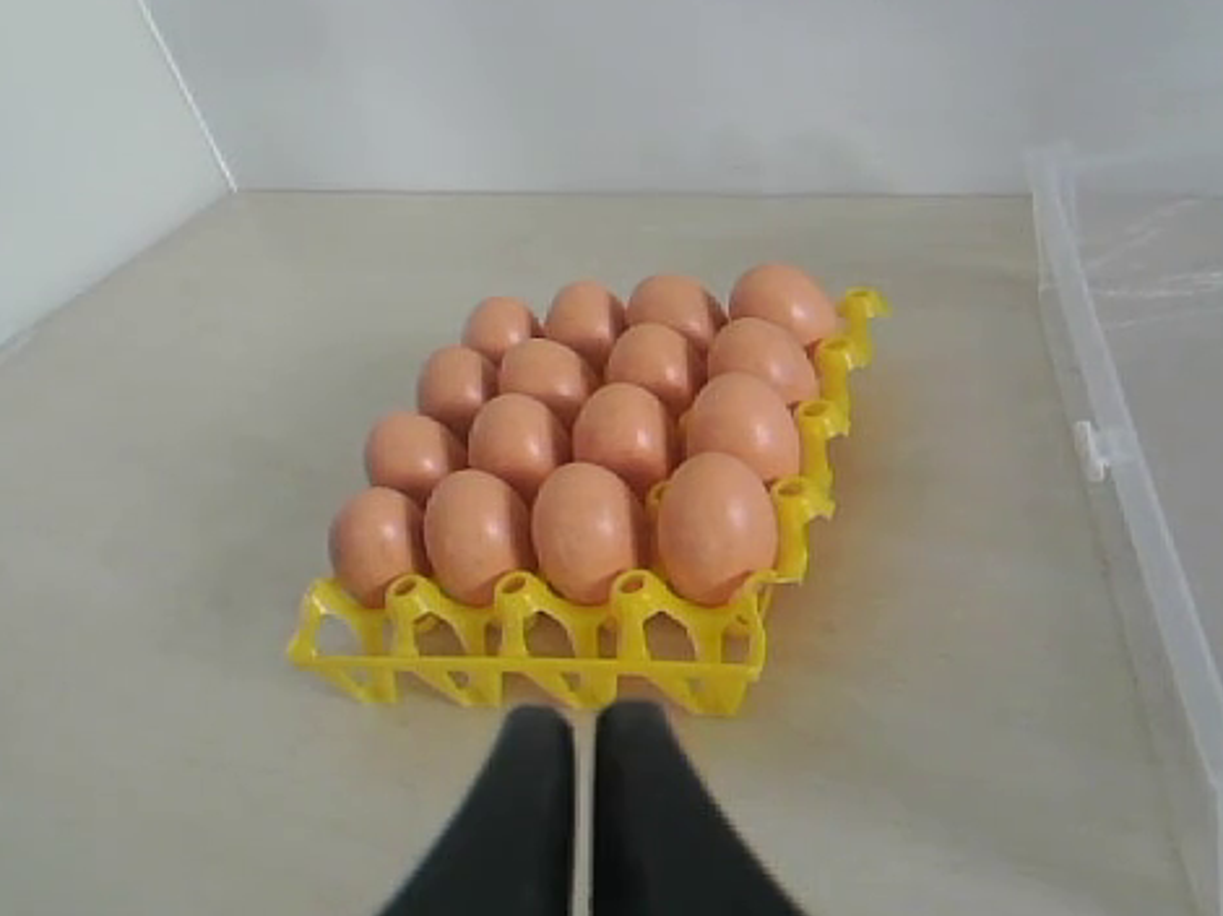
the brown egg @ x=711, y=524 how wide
1.7 in
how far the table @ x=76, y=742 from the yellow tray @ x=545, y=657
9.1 in
